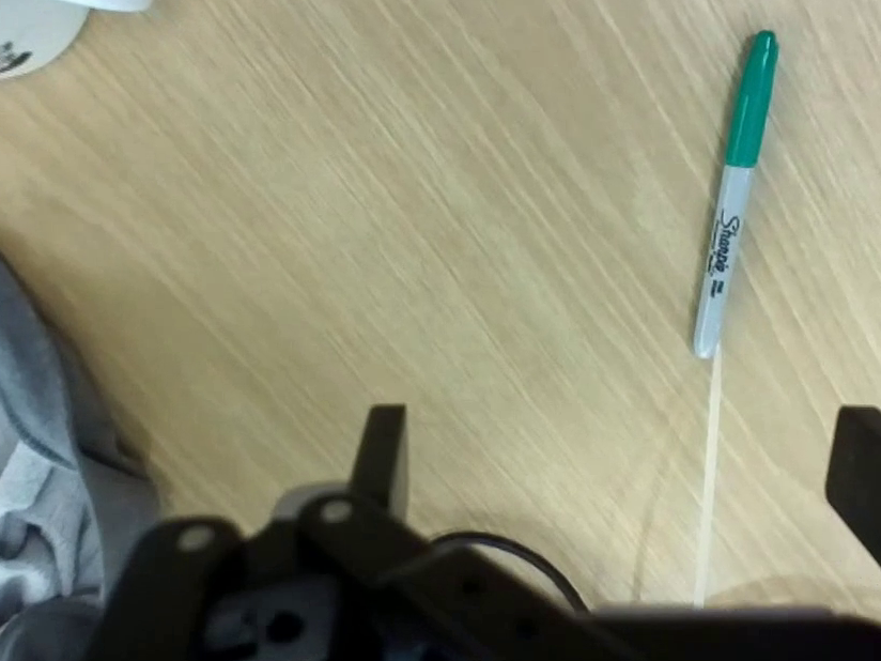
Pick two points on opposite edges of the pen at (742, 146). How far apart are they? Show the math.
Real size ~ 13.6 cm
Endpoints: (701, 356), (766, 31)
Size in pixels = sqrt((766 - 701)**2 + (356 - 31)**2) = 331 px
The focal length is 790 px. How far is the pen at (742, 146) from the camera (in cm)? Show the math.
Distance = focal length * real size / size in pixels = 790 * 13.6 / 331 = 32.5 cm
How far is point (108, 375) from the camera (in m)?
0.371
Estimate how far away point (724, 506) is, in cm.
39.1
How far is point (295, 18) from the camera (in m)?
0.310
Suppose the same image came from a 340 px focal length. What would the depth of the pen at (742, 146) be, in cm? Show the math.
Distance = focal length * real size / size in pixels = 340 * 13.6 / 331 = 14.0 cm
